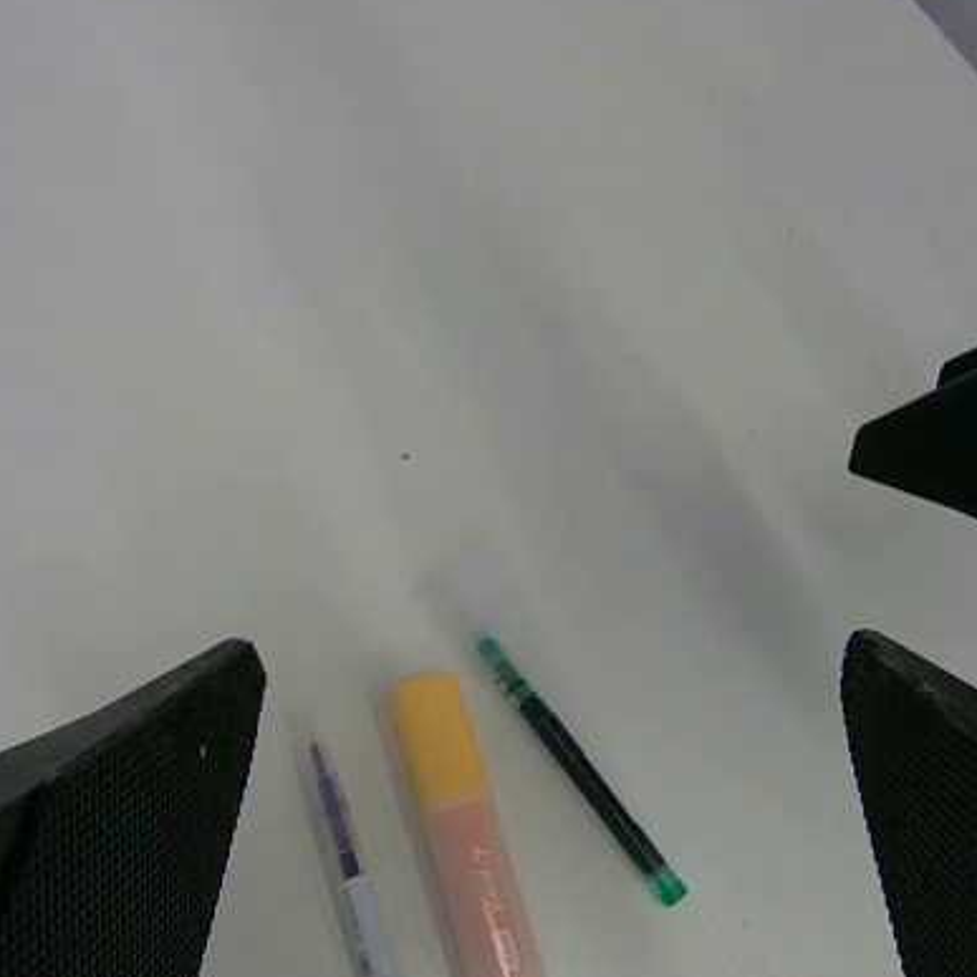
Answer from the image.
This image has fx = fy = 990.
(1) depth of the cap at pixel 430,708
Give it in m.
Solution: ~0.328 m
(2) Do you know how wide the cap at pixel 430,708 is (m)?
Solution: ~0.023 m
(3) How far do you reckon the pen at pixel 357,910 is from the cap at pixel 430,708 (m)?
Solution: ~0.066 m
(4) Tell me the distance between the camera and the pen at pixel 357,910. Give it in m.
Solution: ~0.299 m
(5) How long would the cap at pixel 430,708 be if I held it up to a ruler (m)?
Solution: ~0.042 m
